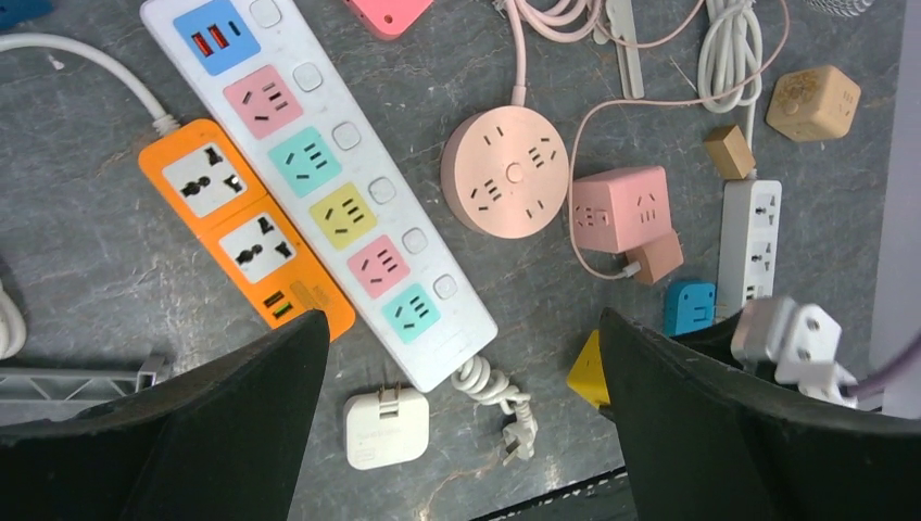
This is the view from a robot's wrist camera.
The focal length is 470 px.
Distance of the pink adapter at (621, 214) from the gripper fingertips? Answer in a sentence.
It's 10.2 in.
If the gripper moves 10 in in the direction it points, is it still short of the white power strip at (241, 46), or not? Return a boolean.
False
Could you work out how far sideways the hand has to go to line up with the white power strip at (241, 46)? Tell me briefly.
5.1 in to the left, more or less.
